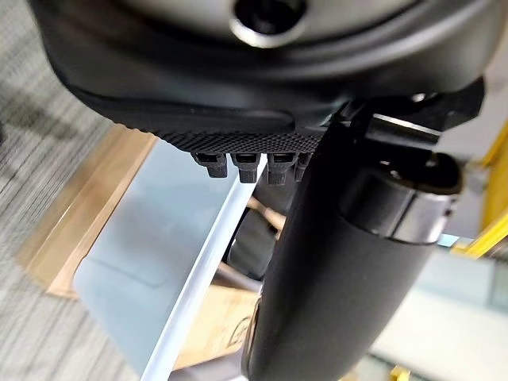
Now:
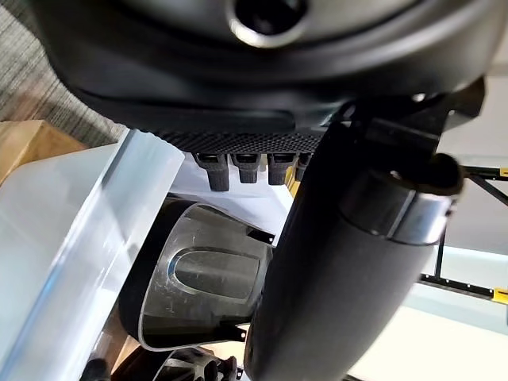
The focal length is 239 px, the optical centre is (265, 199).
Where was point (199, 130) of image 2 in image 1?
on the gripper
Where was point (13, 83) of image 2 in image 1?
hidden
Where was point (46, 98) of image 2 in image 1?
hidden
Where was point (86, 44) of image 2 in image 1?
on the gripper
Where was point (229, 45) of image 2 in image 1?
on the gripper
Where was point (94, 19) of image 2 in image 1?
on the gripper
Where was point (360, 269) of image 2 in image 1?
on the gripper
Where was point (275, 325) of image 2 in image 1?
on the gripper
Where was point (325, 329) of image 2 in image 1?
on the gripper
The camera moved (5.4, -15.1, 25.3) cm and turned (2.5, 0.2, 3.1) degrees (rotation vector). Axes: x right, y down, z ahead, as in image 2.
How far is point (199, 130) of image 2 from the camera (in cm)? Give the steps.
In image 1: it moves with the camera, so can't triangulate
Depth by eye ≈ 6.4 cm
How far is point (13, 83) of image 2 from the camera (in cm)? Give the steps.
In image 1: hidden, so can't triangulate
Depth by eye ≈ 45.1 cm
